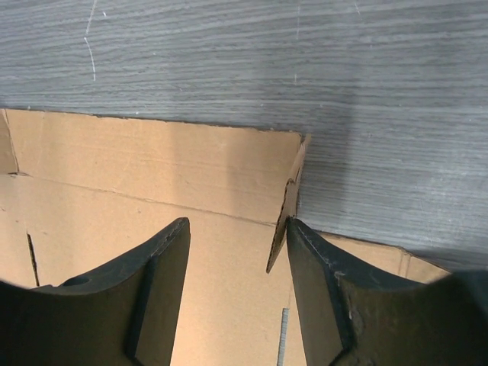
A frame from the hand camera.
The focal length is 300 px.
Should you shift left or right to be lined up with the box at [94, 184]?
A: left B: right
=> A: left
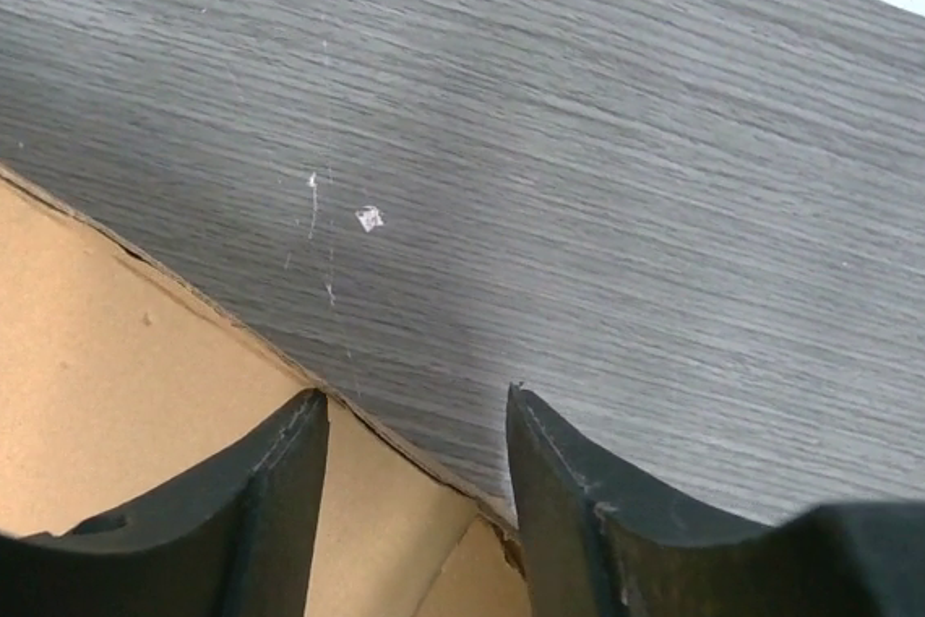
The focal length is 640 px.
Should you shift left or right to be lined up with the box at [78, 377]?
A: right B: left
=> B: left
